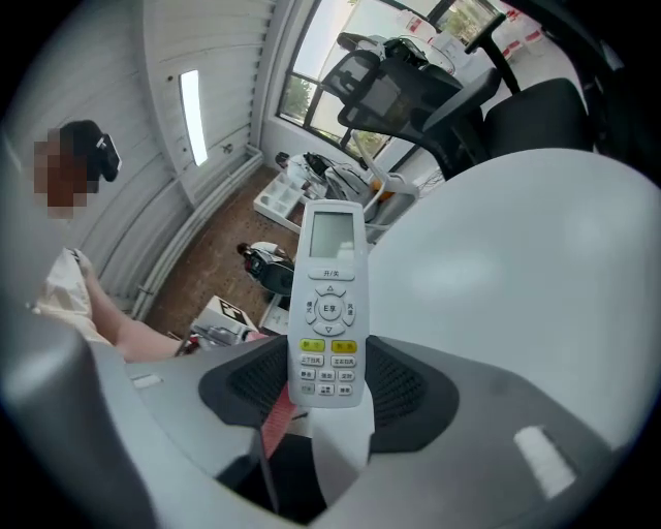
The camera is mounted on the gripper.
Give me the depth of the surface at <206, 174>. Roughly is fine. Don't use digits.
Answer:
two hundred fifteen centimetres
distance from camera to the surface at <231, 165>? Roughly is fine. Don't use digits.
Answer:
two hundred seventy-two centimetres
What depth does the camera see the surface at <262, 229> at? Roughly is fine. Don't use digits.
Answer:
two hundred eighty-nine centimetres
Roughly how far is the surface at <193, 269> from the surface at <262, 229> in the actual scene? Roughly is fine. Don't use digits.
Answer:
one hundred forty-eight centimetres
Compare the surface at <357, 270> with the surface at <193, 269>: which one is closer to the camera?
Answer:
the surface at <357, 270>
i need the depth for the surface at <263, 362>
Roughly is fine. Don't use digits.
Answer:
seven centimetres
